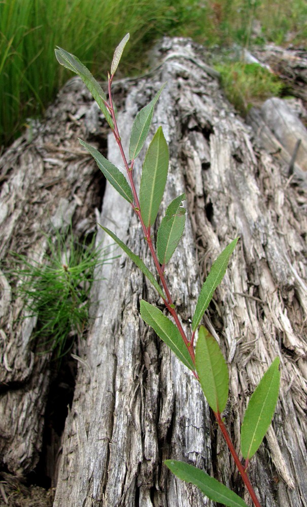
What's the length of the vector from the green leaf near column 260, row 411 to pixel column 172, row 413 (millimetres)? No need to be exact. About 69mm, straight-line.
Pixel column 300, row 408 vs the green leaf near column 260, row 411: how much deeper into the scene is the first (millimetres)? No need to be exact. Pixel column 300, row 408 sits 61mm further back.
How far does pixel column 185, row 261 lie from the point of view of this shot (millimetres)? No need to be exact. It's roughly 394mm from the lens.
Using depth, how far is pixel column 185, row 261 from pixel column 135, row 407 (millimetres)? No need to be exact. Close to 123mm.
